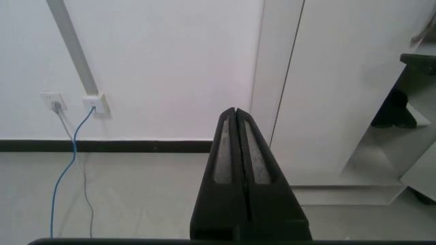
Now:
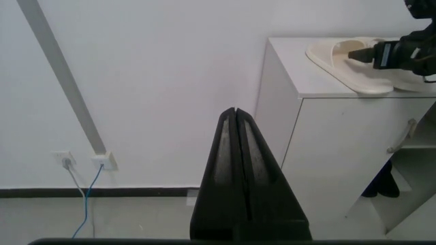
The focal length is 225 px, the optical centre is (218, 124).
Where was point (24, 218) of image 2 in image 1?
[12, 171]
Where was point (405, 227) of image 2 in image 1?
[422, 166]
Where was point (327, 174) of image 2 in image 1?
[338, 78]
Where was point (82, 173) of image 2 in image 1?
[72, 120]
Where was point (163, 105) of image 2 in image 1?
[158, 31]
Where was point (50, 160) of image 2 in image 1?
[39, 104]
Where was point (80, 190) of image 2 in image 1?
[71, 142]
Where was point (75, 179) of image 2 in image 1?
[65, 126]
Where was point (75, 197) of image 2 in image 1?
[67, 152]
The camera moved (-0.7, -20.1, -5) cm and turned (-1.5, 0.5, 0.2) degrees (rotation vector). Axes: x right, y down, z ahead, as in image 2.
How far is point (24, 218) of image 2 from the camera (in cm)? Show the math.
In image 1: (12, 171)
Lens distortion: small
Without the rotation = (12, 171) rotated by (1.5, -0.5, -0.2) degrees = (10, 166)
Parallax in y = 166 - 218 = -52 px
Pixels from centre = 166 - 124 = 42 px
Depth = (focal length * move down - pixels from centre * move ahead) / parallax = (225 * (-20.1) - 42 * (-5)) / (-52) = (-4522.5 - (-210)) / (-52) = -4312.5 / (-52) = 82.9 cm
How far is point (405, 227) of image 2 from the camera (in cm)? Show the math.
In image 1: (422, 166)
Lens distortion: small
Without the rotation = (422, 166) rotated by (1.5, -0.5, -0.2) degrees = (418, 159)
Parallax in y = 159 - 227 = -68 px
Pixels from centre = 159 - 124 = 35 px
Depth = (focal length * move down - pixels from centre * move ahead) / parallax = (225 * (-20.1) - 35 * (-5)) / (-68) = (-4522.5 - (-175)) / (-68) = -4347.5 / (-68) = 63.9 cm
